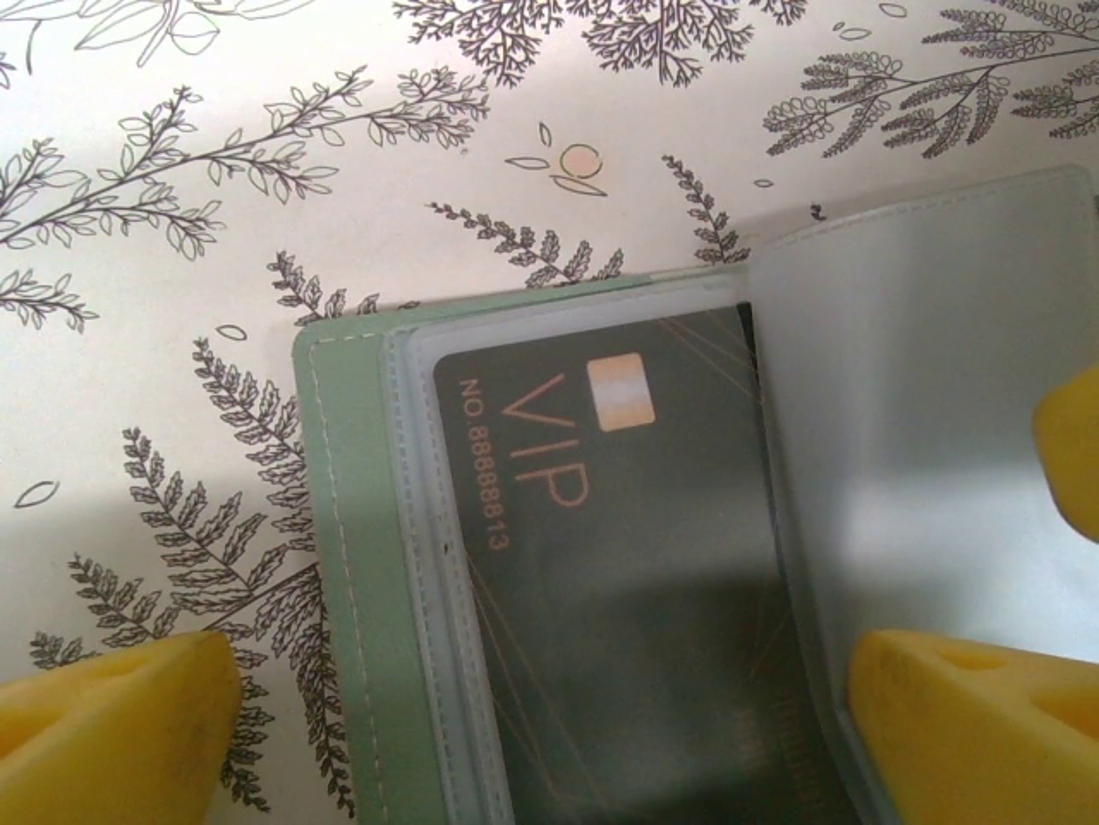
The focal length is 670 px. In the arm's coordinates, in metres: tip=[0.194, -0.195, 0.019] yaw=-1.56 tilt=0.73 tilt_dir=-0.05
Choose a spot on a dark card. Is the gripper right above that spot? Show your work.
Dark card: pixel (584, 568)
Going straight down, the gripper lands at: (568, 658)
Error right in the image ~ 0.002 m
Error up in the image ~ 0.013 m
Image right, in the arm's axes = (cos(yaw), sin(yaw)) = (cos(-1.56), sin(-1.56)) = (0.011, -1.000)
Image up, in the arm's axes = (-sin(yaw), cos(yaw)) = (1.000, 0.011)
Move = error right * image right + error up * image up = 0.002 * (0.011, -1.000) + 0.013 * (1.000, 0.011) = (0.013, -0.002) m
Goal = tip + move = (0.194, -0.195) + (0.013, -0.002) = (0.207, -0.197) m
Length of the move = sqrt(0.013**2 + (-0.002)**2) = 0.013 m
Lined up (within 0.02 m)? 0.013 < 0.02, so yes
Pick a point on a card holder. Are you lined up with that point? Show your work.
Card holder: pixel (352, 516)
Going straight down, the gripper lands at: (568, 658)
Error right in the image ~ -0.032 m
Error up in the image ~ 0.020 m
Image right, in the arm's axes = (cos(yaw), sin(yaw)) = (cos(-1.56), sin(-1.56)) = (0.011, -1.000)
Image up, in the arm's axes = (-sin(yaw), cos(yaw)) = (1.000, 0.011)
Move = error right * image right + error up * image up = -0.032 * (0.011, -1.000) + 0.020 * (1.000, 0.011) = (0.020, 0.032) m
Goal = tip + move = (0.194, -0.195) + (0.020, 0.032) = (0.214, -0.163) m
Length of the move = sqrt(0.020**2 + 0.032**2) = 0.038 m
Lined up (within 0.02 m)? 0.038 >= 0.02, so no
